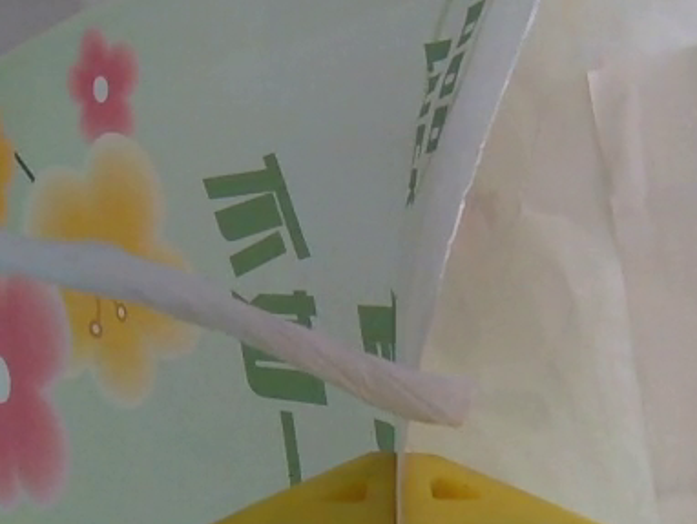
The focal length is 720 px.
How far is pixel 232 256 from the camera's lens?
133mm

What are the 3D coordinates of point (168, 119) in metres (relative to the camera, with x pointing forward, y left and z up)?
(0.144, 0.036, 0.028)

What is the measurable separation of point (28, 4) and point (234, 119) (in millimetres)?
224

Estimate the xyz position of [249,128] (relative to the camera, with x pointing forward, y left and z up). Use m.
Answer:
(0.128, 0.018, 0.024)

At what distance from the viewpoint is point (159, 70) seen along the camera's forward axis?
145 mm

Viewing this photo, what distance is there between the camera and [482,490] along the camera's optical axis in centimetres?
8.0

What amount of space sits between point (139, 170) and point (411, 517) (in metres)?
0.103

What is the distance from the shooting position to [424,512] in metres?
0.075

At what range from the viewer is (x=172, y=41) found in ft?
0.464

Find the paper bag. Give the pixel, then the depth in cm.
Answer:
(260, 207), 12.7 cm

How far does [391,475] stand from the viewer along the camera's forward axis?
8.4cm

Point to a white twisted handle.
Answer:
(77, 282)

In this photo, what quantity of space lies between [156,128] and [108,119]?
18 millimetres

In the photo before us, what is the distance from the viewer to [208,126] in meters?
0.135

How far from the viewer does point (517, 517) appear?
73mm

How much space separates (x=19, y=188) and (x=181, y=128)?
0.071m

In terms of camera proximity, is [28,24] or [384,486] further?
[28,24]
